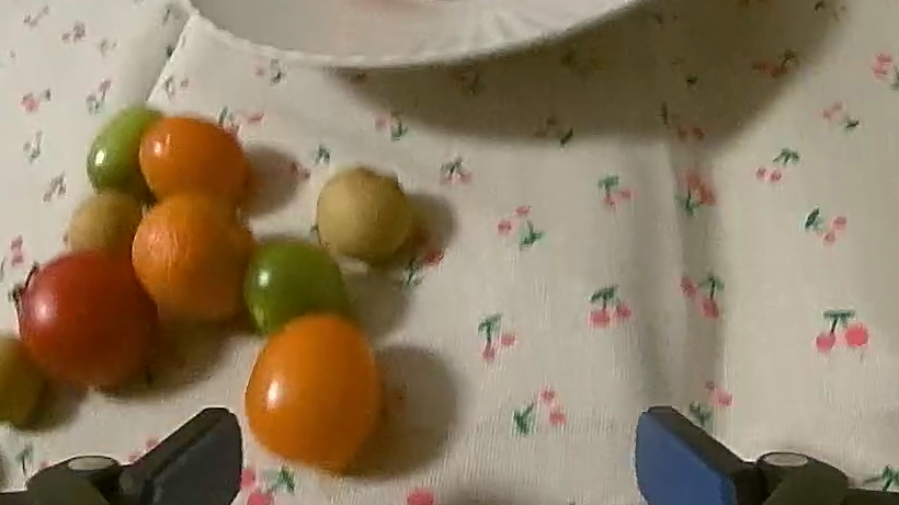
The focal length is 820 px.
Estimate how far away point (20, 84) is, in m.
0.333
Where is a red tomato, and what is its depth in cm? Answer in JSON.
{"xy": [88, 320], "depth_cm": 20.4}
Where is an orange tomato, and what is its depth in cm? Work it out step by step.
Position in the image: (313, 399)
Endpoints: (298, 462), (336, 315)
Size in the image = sqrt((336 - 298)^2 + (462 - 315)^2) = 152 px
Real size ≈ 3.6 cm
Distance = focal length * real size / size in the image = 820 * 3.6 / 152 = 19.4 cm
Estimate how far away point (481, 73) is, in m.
0.277
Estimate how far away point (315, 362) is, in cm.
18.4
